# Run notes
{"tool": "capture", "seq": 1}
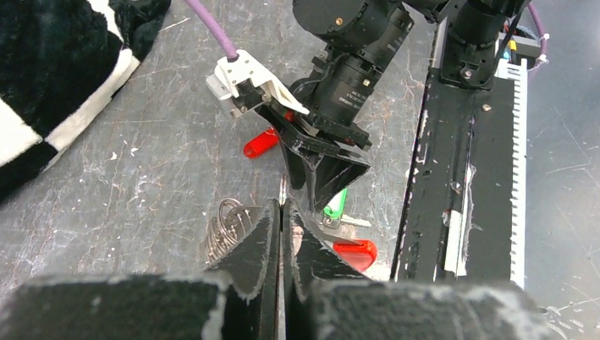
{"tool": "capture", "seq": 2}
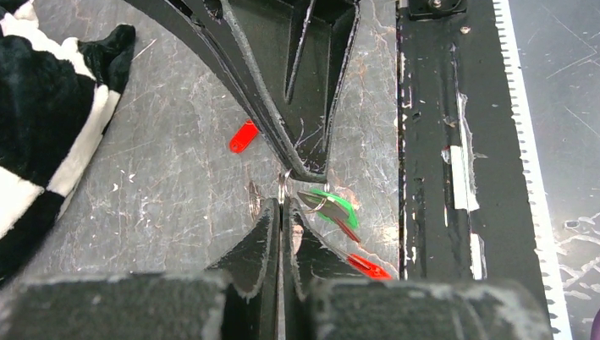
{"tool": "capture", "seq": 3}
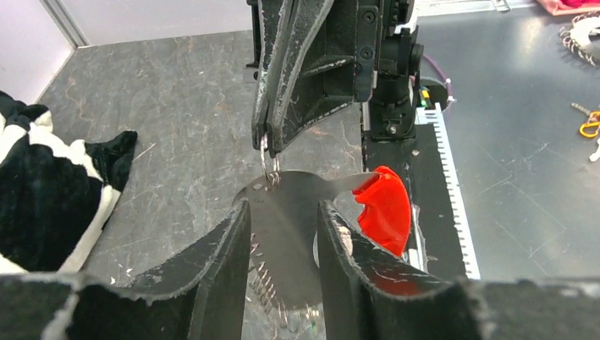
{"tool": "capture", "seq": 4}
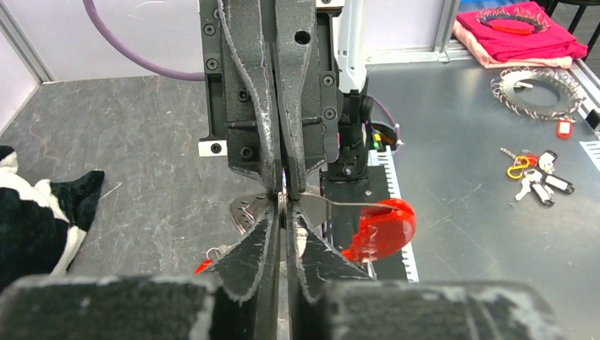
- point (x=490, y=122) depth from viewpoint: 716 millimeters
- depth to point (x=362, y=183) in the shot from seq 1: 433 millimeters
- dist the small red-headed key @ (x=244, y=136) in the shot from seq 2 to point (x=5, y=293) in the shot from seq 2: 346 millimeters
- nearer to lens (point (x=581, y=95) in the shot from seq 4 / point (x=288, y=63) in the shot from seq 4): point (x=288, y=63) in the shot from seq 4
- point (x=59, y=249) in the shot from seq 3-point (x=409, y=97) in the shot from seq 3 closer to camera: point (x=59, y=249) in the shot from seq 3
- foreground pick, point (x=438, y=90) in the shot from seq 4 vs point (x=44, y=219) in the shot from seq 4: point (x=44, y=219) in the shot from seq 4
